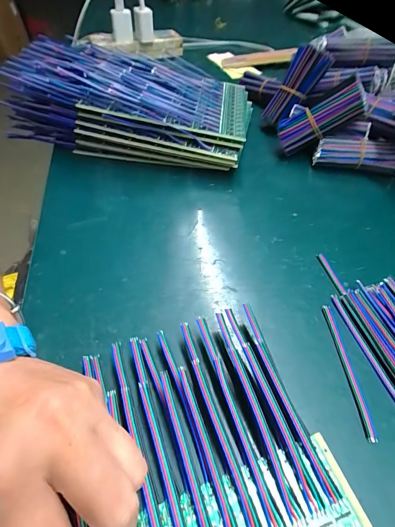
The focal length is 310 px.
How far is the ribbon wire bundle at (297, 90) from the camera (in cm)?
44.6
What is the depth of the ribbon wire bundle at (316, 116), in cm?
39.9
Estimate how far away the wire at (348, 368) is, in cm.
22.5
